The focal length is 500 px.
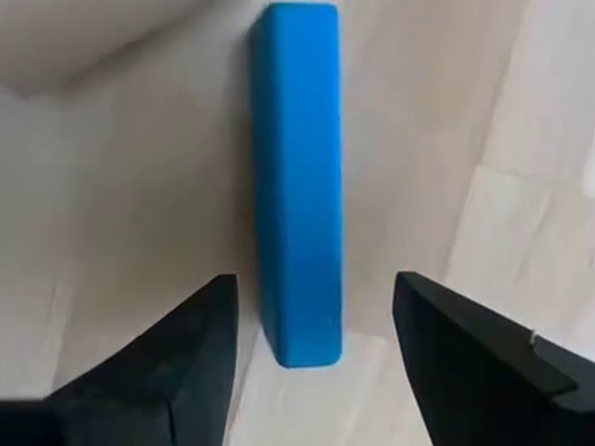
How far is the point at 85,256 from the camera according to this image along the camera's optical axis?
0.117m

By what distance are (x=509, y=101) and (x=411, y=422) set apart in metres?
0.094

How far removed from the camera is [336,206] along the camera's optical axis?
0.343ft

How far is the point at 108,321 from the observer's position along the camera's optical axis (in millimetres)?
121

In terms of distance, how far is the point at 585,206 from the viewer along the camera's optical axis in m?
0.149

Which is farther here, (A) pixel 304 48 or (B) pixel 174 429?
(A) pixel 304 48

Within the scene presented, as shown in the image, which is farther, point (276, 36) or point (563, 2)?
point (563, 2)

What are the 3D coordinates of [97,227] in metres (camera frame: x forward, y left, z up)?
(0.117, 0.048, -0.001)

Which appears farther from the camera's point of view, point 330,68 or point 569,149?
point 569,149

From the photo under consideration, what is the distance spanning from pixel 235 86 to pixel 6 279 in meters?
0.072

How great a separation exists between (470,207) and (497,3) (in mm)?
54

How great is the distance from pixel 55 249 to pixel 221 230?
4.0 centimetres

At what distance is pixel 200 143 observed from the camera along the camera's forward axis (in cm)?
12.0

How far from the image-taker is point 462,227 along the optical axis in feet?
0.461

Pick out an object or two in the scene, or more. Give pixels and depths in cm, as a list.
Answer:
- plain wood block (94, 5): 8.5 cm
- blue bar (296, 173): 10.2 cm

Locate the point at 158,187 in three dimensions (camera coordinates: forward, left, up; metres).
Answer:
(0.119, 0.034, 0.009)

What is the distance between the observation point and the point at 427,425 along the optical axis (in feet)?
0.302

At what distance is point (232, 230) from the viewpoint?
0.410ft
